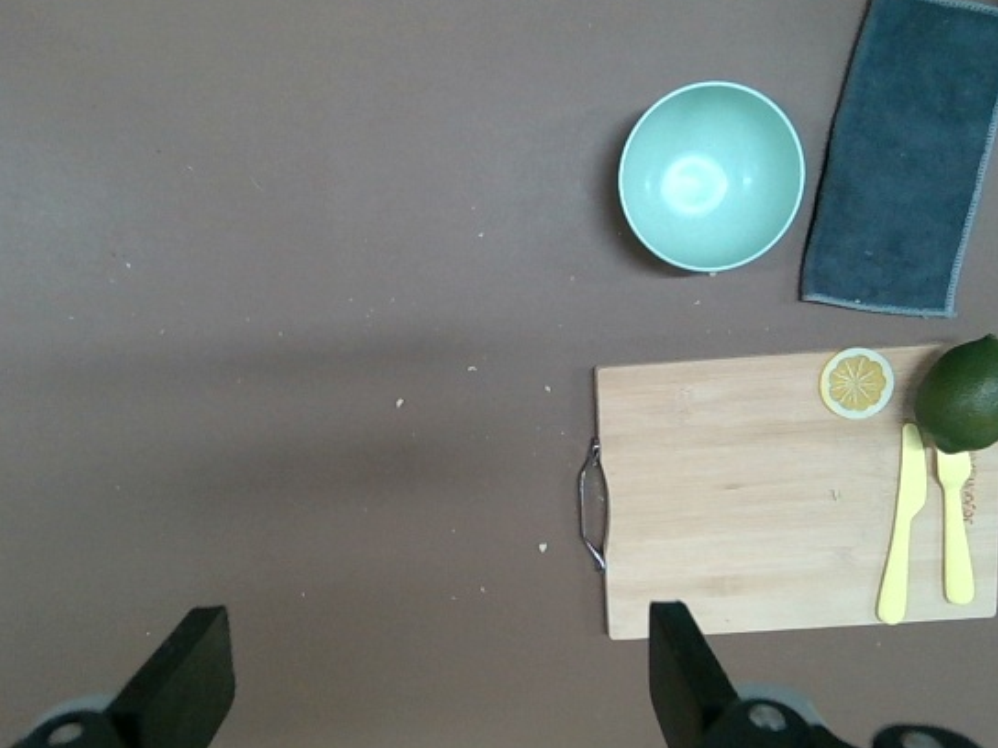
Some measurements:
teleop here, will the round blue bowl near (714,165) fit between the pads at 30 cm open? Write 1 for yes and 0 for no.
1
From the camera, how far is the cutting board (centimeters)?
The camera depth at the cutting board is 58.3 cm.
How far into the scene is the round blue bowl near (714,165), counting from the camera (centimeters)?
The round blue bowl near (714,165) sits 54.5 cm from the camera.
